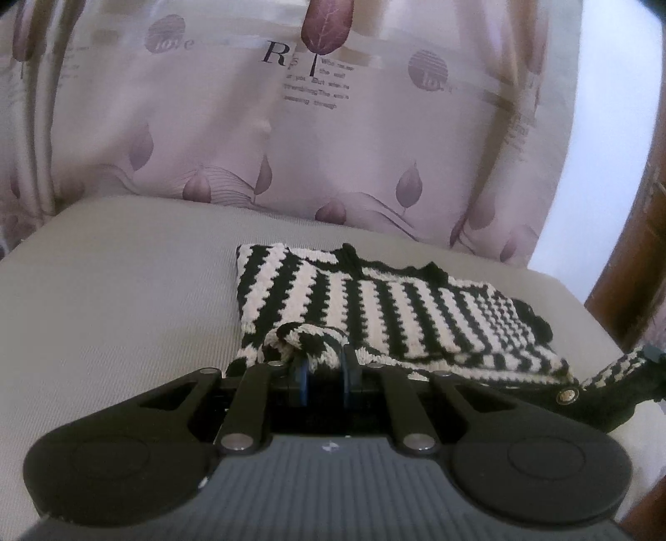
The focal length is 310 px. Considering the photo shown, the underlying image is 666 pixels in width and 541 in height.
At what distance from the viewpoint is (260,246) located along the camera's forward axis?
0.382 meters

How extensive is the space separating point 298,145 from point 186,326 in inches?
13.32

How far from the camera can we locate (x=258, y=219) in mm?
523

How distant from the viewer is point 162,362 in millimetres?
239

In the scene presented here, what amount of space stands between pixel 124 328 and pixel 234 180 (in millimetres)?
339

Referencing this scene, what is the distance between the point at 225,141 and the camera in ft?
1.568

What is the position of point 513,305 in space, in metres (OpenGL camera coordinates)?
(0.282, -0.049, -0.433)

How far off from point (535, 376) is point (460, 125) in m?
0.442

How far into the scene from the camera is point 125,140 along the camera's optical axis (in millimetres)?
439

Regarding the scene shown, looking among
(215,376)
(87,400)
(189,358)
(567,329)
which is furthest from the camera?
(567,329)

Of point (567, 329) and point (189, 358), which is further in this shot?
point (567, 329)

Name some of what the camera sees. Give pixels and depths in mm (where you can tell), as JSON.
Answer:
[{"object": "metal snap button", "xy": [567, 393]}, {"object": "pale pink curtain", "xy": [207, 125], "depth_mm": 461}, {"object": "black-and-white striped knitted garment", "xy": [374, 315], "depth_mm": 338}]

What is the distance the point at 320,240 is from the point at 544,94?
540 millimetres

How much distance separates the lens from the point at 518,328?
0.384 meters

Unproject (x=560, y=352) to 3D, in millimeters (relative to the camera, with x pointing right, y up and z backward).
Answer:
(369, -127, -399)

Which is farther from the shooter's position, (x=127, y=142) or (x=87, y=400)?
(x=127, y=142)

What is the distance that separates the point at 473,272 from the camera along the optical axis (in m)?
0.564

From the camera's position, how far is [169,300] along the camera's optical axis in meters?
0.307
